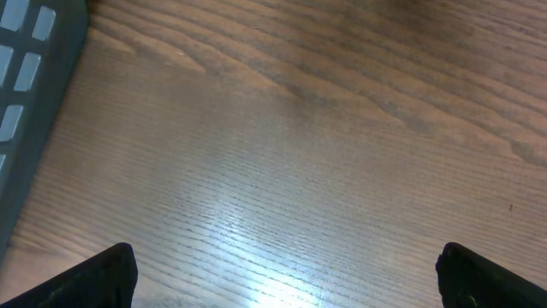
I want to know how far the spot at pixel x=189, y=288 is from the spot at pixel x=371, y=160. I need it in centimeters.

About 18.2 cm

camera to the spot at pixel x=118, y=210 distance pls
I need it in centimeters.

About 26.6 cm

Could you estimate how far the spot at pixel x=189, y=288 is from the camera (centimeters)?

About 26.4 cm

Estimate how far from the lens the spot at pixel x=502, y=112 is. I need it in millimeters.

About 228 mm

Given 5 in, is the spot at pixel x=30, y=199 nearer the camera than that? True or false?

False

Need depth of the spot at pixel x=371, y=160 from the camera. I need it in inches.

About 9.5 in

